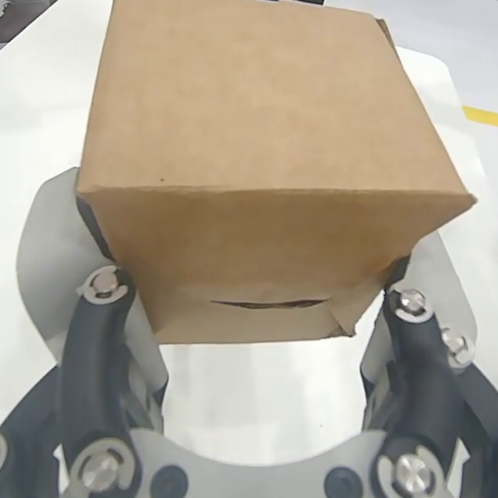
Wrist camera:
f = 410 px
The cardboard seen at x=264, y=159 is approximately 79 mm in width.
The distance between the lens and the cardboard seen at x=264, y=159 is 80 mm.
